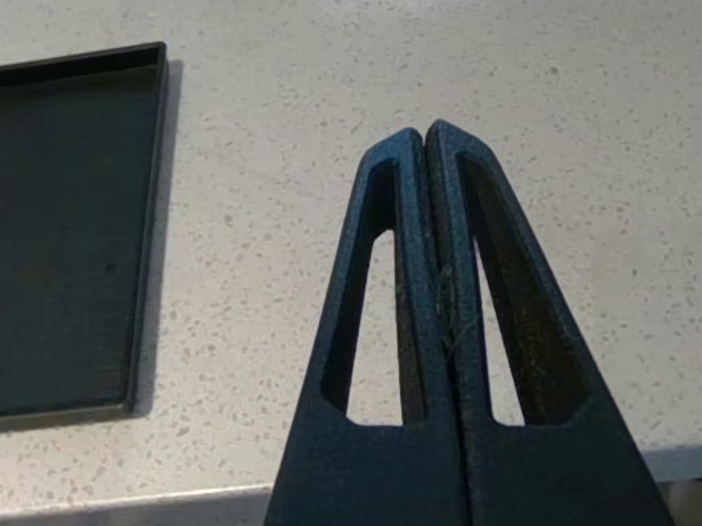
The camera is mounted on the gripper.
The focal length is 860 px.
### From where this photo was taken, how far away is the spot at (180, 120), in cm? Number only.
48.6

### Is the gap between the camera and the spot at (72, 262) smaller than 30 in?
yep

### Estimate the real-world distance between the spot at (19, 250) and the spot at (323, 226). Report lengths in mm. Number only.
157

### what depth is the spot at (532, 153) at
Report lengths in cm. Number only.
43.9

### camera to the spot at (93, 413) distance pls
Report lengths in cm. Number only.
37.4

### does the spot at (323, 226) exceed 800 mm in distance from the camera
nope

